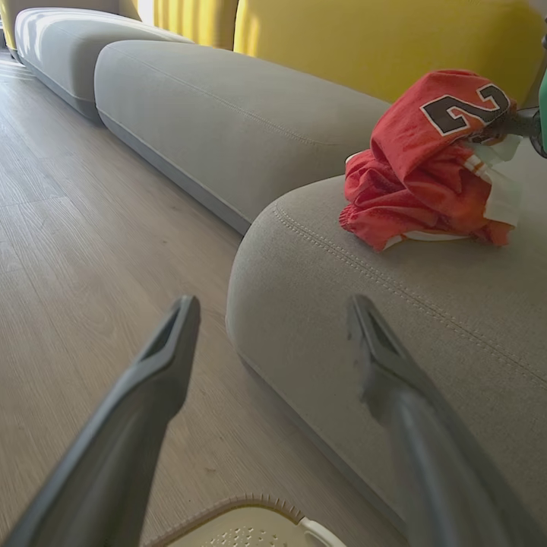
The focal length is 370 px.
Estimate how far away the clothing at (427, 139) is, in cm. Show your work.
Actual span ≈ 16.6 cm
Opposite edges: (425, 76), (431, 239)
Span in pixels = sqrt((431 - 425)^2 + (239 - 76)^2) = 163 px
Depth = focal length * actual span / span in pixels = 370 * 16.6 / 163 = 37.7 cm
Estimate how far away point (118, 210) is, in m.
1.06
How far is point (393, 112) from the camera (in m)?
0.39
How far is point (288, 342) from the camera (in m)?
0.46
